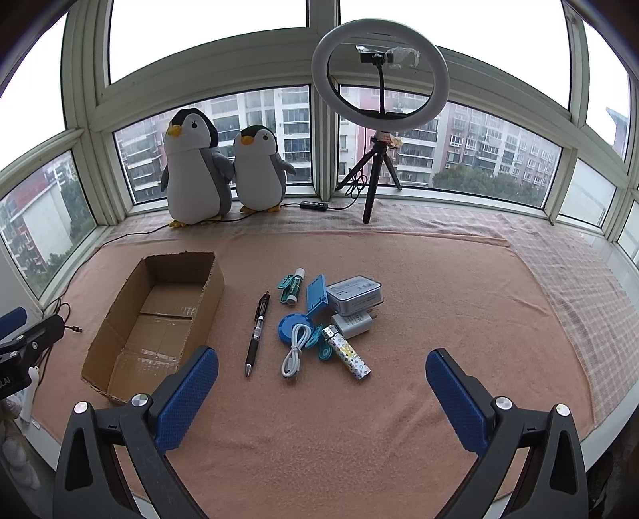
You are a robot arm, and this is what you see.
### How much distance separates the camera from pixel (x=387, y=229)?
534 mm

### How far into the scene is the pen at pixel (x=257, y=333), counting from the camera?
329 mm

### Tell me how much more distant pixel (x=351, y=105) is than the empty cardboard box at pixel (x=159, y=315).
70 mm

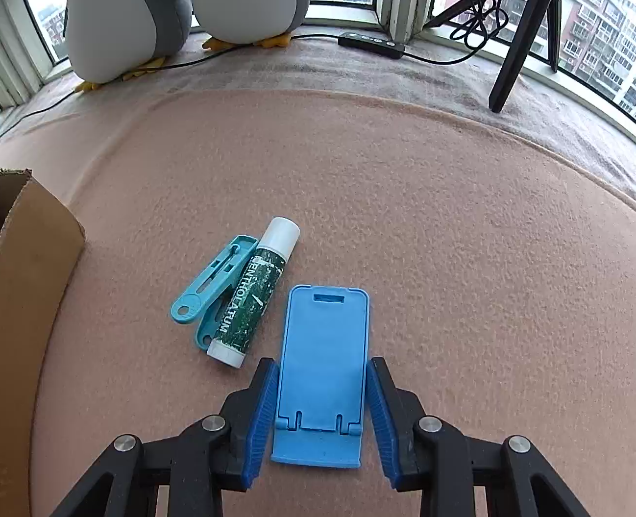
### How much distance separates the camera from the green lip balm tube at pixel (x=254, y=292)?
124 mm

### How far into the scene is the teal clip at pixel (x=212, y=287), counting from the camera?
117 mm

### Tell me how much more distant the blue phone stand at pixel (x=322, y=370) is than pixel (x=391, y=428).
42 mm

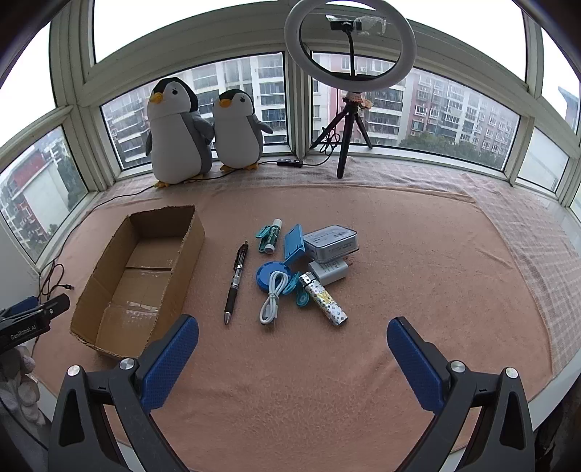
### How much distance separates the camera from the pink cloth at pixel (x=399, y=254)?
343 mm

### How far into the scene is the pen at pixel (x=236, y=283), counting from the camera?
308 mm

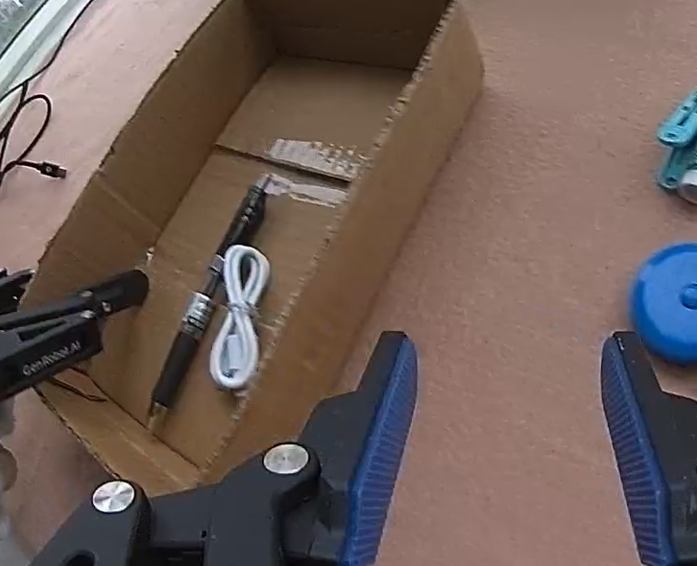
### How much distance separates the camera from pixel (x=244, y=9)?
347 mm

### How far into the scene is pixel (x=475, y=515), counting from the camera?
216 mm

